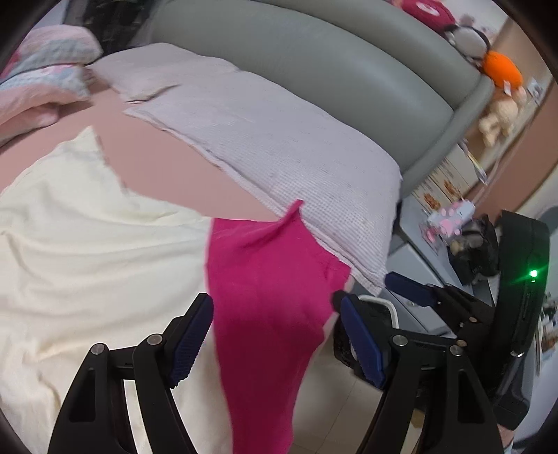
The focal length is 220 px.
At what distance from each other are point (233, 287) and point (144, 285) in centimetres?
10.6

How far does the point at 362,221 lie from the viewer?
1.135 feet

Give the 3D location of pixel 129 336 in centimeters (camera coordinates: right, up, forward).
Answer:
(-15.7, -11.1, 16.6)

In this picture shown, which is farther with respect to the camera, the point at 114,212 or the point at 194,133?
the point at 194,133

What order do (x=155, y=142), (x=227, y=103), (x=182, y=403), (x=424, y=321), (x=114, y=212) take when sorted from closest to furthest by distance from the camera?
(x=182, y=403) → (x=114, y=212) → (x=155, y=142) → (x=227, y=103) → (x=424, y=321)

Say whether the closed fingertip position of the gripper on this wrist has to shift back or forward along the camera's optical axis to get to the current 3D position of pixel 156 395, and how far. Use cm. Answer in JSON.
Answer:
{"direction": "back", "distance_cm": 9.0}

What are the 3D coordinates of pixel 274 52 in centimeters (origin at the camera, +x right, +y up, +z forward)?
(-0.7, 60.1, 52.0)

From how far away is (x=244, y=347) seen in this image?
206mm

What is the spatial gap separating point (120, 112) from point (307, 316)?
2.024 ft

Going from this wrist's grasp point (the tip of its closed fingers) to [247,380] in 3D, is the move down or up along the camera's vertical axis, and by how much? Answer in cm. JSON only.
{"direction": "down", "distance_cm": 12.3}

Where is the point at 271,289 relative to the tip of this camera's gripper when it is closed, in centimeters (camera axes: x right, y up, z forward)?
(-0.7, -3.5, 12.6)

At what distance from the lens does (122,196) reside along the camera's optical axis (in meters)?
0.23

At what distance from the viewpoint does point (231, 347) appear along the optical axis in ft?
0.66

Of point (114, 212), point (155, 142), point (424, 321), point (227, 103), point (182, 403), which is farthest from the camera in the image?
point (424, 321)

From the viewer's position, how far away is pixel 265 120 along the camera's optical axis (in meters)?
0.44

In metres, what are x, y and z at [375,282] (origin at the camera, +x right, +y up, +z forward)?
(0.173, -0.088, 0.337)

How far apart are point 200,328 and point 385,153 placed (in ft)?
1.93

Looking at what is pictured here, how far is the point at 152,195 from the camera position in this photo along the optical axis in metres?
0.29

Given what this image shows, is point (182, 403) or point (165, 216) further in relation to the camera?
point (165, 216)

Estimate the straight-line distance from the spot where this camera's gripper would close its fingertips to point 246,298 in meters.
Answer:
0.12

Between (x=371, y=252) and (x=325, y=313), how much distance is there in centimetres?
14.0

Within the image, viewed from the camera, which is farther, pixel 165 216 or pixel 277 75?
pixel 277 75

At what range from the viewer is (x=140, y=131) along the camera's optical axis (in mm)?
360

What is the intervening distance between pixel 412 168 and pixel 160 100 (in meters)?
0.71

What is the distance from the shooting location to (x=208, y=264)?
0.788ft

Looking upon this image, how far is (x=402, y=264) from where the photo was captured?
1.647ft

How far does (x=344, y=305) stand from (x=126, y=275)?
22.8 centimetres
